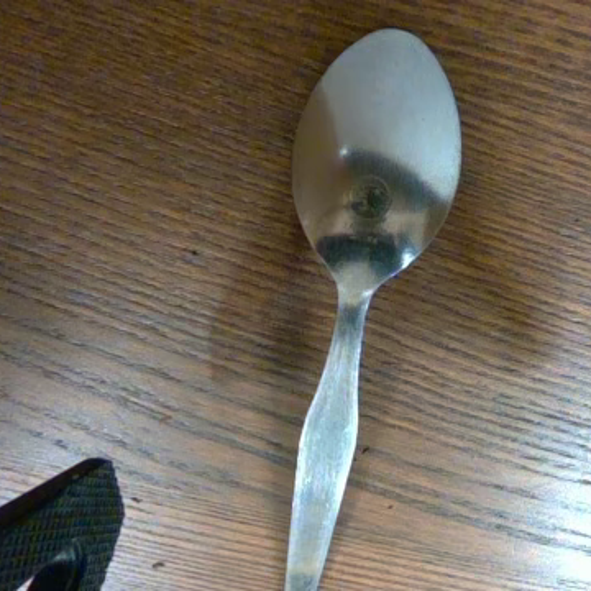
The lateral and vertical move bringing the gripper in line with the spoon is 0.002 meters right and 0.058 meters up.
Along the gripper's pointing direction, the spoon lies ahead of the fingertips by 0.019 meters.
